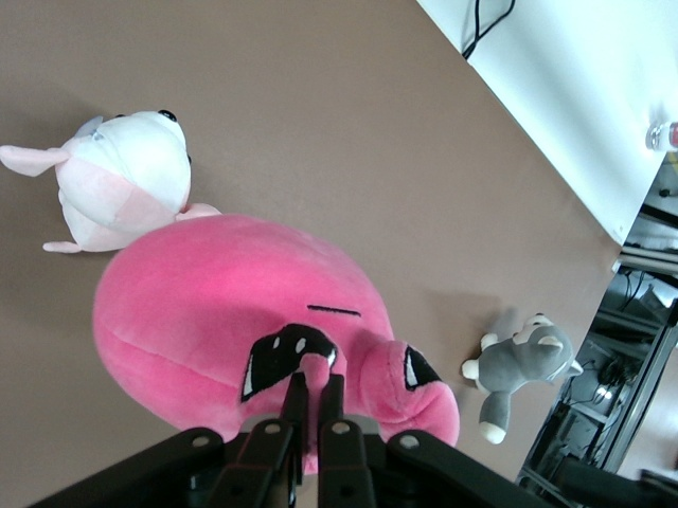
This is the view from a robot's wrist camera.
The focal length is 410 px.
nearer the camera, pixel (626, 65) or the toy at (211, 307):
toy at (211, 307)
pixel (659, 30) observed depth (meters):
0.97
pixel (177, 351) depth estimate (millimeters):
188
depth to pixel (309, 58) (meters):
0.55
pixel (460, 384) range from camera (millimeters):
868
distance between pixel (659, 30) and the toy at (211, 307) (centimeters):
126
